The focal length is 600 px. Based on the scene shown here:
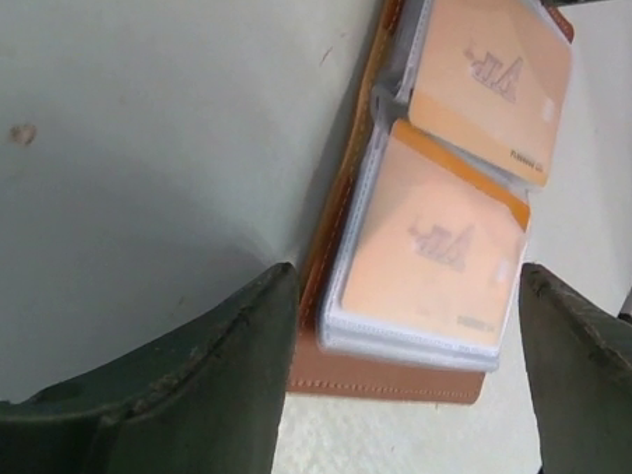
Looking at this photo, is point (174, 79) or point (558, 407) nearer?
point (558, 407)

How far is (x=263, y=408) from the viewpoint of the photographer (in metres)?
0.121

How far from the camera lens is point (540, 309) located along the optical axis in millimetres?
116

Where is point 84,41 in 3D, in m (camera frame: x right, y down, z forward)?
(-0.042, -0.036, 0.115)

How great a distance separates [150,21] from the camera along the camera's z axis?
12.3 centimetres

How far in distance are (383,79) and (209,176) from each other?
5.7cm

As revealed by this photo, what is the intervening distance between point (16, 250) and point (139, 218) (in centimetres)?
2.3

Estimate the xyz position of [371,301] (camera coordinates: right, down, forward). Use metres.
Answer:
(0.015, 0.017, 0.163)

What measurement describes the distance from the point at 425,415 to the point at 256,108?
0.410ft

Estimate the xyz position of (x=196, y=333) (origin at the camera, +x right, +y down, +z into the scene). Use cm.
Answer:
(-1.9, 1.6, 10.3)

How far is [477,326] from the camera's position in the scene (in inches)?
7.71

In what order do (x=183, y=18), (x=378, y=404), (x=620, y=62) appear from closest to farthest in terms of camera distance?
(x=183, y=18) → (x=378, y=404) → (x=620, y=62)

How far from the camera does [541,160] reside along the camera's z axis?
0.210 metres

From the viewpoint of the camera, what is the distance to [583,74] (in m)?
0.257

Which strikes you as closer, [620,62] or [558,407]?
[558,407]

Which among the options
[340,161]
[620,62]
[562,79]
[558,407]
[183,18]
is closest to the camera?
[558,407]

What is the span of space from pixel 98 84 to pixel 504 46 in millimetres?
124

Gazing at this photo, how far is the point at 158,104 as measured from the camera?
12.7cm

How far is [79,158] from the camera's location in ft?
0.388

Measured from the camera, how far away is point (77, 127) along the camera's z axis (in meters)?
0.117

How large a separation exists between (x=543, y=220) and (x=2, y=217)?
0.204 m

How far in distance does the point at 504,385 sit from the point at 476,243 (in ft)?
0.288

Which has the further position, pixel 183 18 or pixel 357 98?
pixel 357 98
